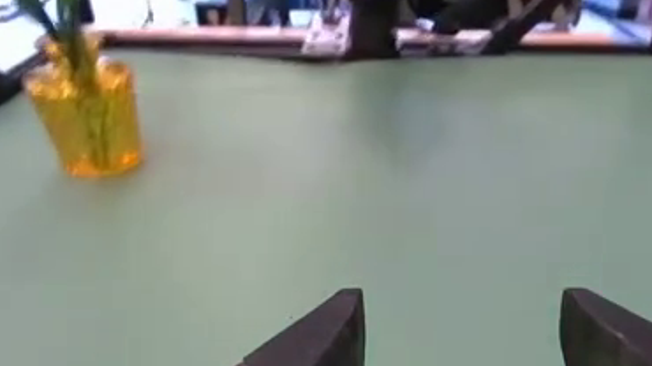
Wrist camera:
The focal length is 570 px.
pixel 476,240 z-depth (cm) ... 37
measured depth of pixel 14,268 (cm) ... 37
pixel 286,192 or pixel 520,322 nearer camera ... pixel 520,322
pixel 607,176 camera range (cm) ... 44
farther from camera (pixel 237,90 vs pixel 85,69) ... pixel 237,90
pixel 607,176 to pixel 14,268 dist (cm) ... 42
